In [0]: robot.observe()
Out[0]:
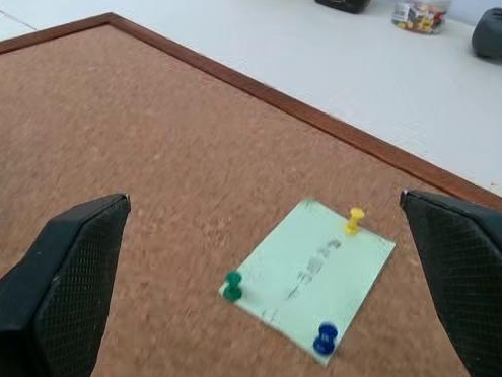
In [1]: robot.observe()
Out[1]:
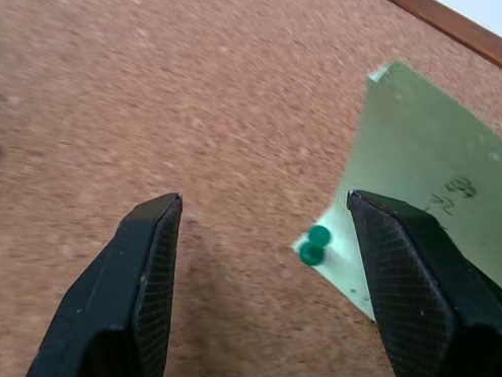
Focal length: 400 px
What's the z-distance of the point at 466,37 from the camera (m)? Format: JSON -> {"result_m": 0.19}
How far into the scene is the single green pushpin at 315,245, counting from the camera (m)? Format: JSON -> {"result_m": 0.12}
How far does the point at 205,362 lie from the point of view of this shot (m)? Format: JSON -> {"result_m": 0.10}
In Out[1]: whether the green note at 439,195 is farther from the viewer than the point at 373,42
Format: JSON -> {"result": false}
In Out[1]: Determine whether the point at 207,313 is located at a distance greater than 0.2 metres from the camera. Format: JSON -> {"result": false}
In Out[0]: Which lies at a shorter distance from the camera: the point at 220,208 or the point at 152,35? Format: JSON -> {"result": "point at 220,208"}
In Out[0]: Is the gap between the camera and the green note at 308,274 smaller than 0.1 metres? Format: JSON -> {"result": false}
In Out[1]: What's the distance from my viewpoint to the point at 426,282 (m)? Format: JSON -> {"result_m": 0.07}
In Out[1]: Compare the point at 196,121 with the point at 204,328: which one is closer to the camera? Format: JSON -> {"result": "point at 204,328"}
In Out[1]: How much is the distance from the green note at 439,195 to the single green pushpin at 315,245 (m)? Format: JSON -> {"result_m": 0.04}
